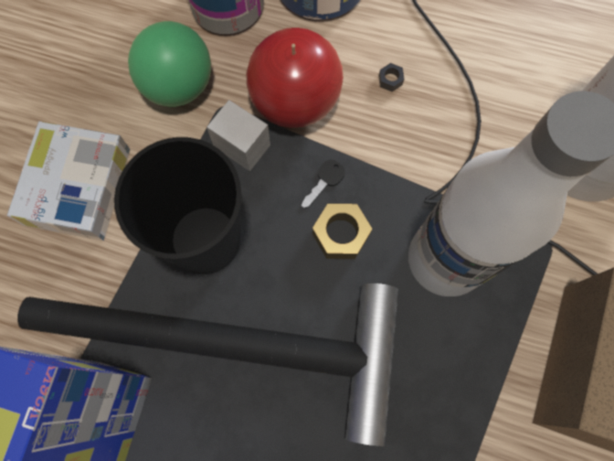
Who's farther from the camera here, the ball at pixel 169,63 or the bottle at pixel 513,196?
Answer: The ball is more distant.
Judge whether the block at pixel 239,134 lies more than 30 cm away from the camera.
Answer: Yes.
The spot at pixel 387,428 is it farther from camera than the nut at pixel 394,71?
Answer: No.
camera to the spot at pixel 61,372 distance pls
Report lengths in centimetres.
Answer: It's roughly 26.9 cm from the lens.
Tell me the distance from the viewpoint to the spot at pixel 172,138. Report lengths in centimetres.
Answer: The depth is 36.9 cm.
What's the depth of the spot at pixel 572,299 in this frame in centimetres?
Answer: The spot at pixel 572,299 sits about 43.3 cm away.
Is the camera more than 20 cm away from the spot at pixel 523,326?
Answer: Yes.
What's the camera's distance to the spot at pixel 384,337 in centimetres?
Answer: Roughly 41.8 cm.
